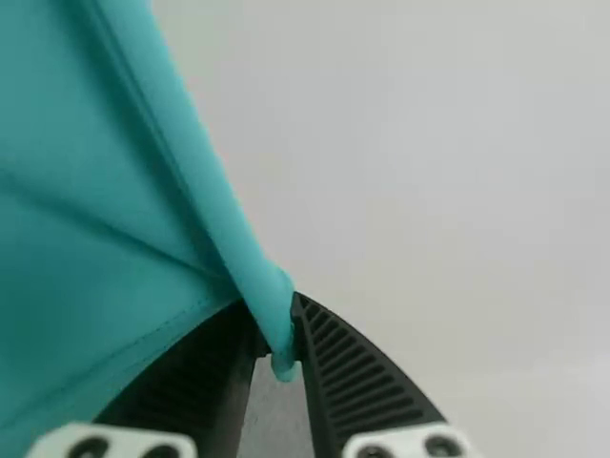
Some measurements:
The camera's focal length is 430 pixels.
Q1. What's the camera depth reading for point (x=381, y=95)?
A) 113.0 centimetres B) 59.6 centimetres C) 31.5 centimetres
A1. C

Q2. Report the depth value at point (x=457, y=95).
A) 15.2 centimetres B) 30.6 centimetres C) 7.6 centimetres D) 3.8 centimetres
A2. B

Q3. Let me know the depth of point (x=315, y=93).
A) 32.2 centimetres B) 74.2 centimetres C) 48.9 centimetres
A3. A

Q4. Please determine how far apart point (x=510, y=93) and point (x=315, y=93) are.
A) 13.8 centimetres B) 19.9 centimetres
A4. A

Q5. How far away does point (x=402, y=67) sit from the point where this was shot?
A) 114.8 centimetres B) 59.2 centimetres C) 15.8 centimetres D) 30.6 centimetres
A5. D

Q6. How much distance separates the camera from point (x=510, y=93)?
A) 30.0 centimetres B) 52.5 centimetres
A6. A

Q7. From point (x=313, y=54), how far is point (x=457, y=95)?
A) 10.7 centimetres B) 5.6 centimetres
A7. A

